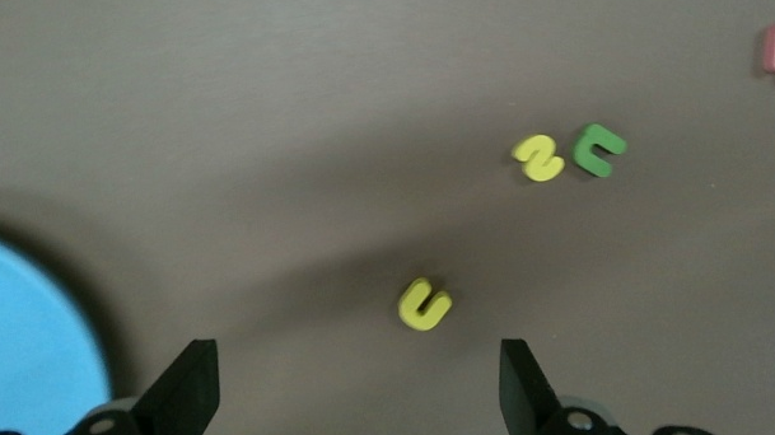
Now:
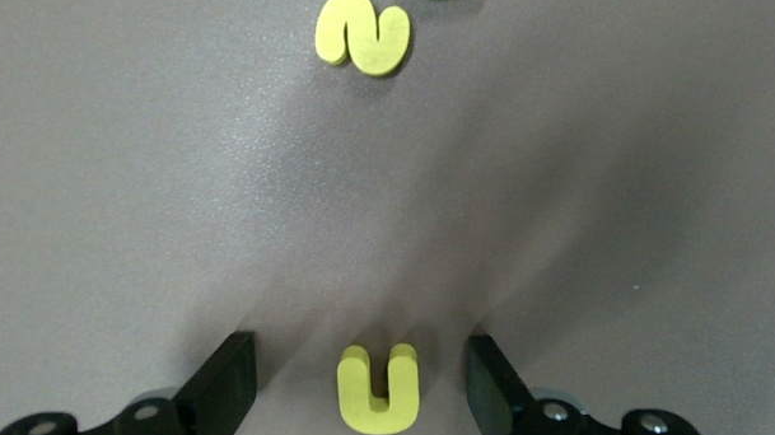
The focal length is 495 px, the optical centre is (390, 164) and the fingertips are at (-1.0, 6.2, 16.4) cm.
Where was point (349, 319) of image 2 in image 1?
[431, 266]
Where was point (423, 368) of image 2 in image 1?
[452, 307]
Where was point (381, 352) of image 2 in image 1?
[433, 289]
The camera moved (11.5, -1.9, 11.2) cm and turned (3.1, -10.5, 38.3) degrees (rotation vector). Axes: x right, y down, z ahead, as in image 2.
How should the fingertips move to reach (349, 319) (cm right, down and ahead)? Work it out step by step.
Match in image 1: (431, 266)
Lens distortion: small
With the camera's turn undone = (431, 266) rotated by (-3.1, 10.5, -38.3) degrees = (586, 217)
Parallax in x = 586 - 349 = 237 px
Pixels from centre = 586 - 390 = 196 px
Depth = (focal length * move right - pixels from centre * move ahead) / parallax = (495 * 11.5 - 196 * 11.2) / 237 = (5692.5 - 2195.2) / 237 = 3497.3 / 237 = 14.8 cm
Right of the camera = (x - centre x) * depth / focal length = (349 - 390) * 14.8 / 495 = -1.2 cm
Down from the camera = (y - centre y) * depth / focal length = (319 - 164) * 14.8 / 495 = 4.6 cm
From the fingertips = (right, down, depth) - fingertips = (-1.2, 4.6, 14.8) - (-1.0, 6.2, 16.4) = (-0.2, -1.6, -1.6) cm
Is that point where the fingertips would close? maybe
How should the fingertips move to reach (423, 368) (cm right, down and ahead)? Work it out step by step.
Match in image 1: (452, 307)
Lens distortion: small
With the camera's turn undone = (452, 307) rotated by (-3.1, 10.5, -38.3) degrees = (634, 238)
Parallax in x = 634 - 423 = 211 px
Pixels from centre = 634 - 390 = 244 px
Depth = (focal length * move right - pixels from centre * move ahead) / parallax = (495 * 11.5 - 244 * 11.2) / 211 = (5692.5 - 2732.8) / 211 = 2959.7 / 211 = 14.0 cm
Right of the camera = (x - centre x) * depth / focal length = (423 - 390) * 14.0 / 495 = 0.9 cm
Down from the camera = (y - centre y) * depth / focal length = (368 - 164) * 14.0 / 495 = 5.8 cm
From the fingertips = (right, down, depth) - fingertips = (0.9, 5.8, 14.0) - (-1.0, 6.2, 16.4) = (1.9, -0.4, -2.4) cm
Is that point where the fingertips would close? yes
